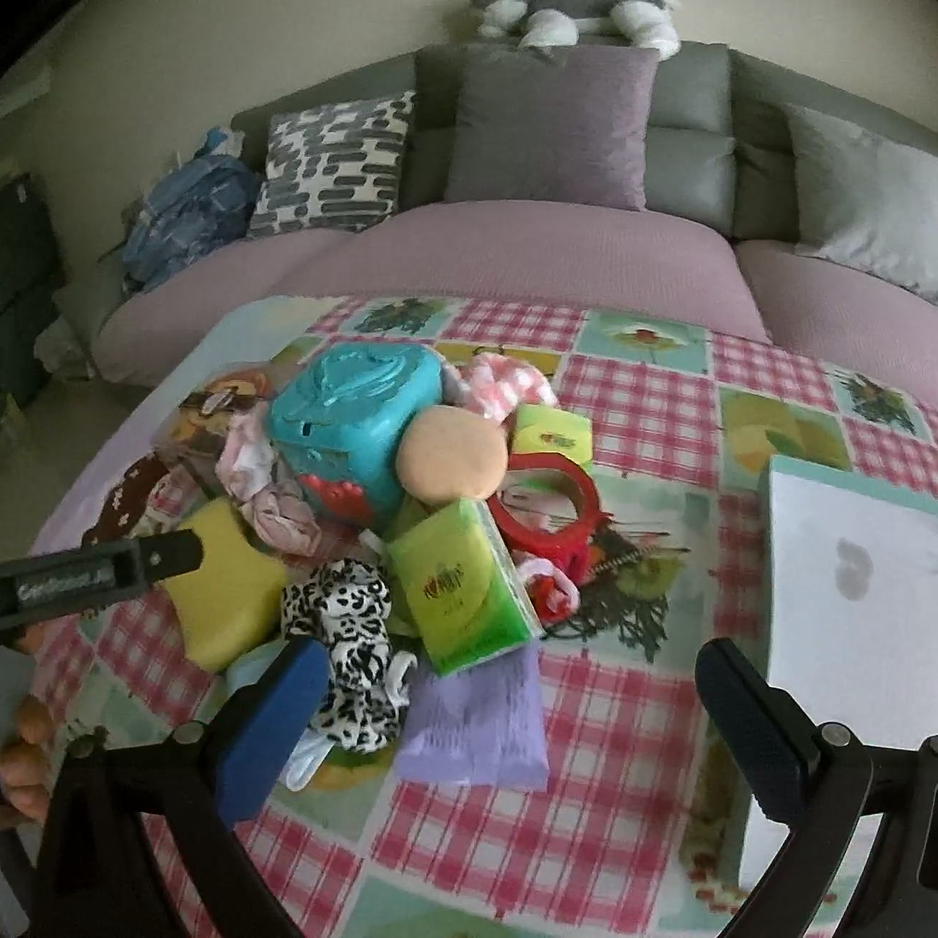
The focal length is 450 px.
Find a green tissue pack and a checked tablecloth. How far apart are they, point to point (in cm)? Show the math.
Green tissue pack: at (461, 583), depth ≈ 17.3 cm
Checked tablecloth: at (616, 729), depth ≈ 17.7 cm
Gap in the image plane ≈ 9.6 cm
Depth gap = 17.7 - 17.3 = 0.4 cm
Distance = sqrt(gap in the image plane^2 + depth gap^2) = sqrt(9.6^2 + 0.4^2) = 9.6 cm
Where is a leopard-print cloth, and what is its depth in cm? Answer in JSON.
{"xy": [345, 634], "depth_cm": 16.3}
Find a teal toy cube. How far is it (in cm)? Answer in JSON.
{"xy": [357, 426], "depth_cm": 18.6}
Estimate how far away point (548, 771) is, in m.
0.16
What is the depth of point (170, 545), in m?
0.14
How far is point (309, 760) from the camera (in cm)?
15.8
